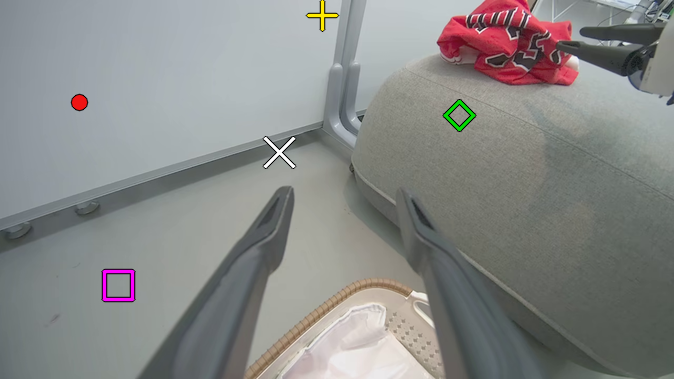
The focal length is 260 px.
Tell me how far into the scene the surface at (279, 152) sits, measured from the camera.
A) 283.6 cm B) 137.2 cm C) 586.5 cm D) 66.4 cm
D
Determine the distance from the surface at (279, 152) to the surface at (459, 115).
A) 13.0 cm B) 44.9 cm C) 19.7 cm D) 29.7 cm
B
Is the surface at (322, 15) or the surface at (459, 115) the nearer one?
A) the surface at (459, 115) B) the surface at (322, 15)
A
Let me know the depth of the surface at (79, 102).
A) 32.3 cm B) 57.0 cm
A
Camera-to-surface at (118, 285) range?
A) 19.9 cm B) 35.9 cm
B
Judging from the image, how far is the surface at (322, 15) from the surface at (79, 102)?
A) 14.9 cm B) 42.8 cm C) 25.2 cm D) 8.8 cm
B
